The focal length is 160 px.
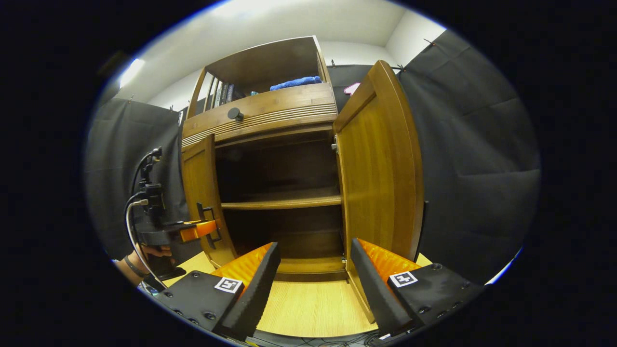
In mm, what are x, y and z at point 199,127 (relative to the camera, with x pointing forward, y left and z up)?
(376, 353, 180)

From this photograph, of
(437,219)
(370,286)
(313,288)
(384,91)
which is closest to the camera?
(370,286)

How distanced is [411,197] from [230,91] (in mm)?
789

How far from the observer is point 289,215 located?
2.187ft

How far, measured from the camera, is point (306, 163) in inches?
25.07

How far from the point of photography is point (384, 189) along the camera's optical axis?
0.417ft

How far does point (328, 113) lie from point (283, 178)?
405 mm

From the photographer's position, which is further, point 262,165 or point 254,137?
point 262,165

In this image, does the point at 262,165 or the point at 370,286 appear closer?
the point at 370,286

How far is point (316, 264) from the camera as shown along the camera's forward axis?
390 millimetres

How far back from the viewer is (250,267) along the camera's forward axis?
88 millimetres

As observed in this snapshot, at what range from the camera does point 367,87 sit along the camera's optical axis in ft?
0.381

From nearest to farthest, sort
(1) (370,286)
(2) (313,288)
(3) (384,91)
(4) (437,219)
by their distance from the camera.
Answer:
(1) (370,286), (3) (384,91), (2) (313,288), (4) (437,219)

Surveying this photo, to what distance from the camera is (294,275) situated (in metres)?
0.365

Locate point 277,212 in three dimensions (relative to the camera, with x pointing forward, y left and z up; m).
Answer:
(0.675, 0.147, -0.180)

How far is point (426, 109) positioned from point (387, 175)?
34.14 inches

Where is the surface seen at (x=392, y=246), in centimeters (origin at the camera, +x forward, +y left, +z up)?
(10.8, -7.2, -6.9)

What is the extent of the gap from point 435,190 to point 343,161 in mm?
746

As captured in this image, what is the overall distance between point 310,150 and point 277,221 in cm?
39.4

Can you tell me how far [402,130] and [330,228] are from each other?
0.625 metres

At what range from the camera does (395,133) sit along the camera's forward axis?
94 mm

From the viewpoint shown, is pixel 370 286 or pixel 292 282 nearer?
pixel 370 286

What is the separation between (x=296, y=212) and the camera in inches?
26.03
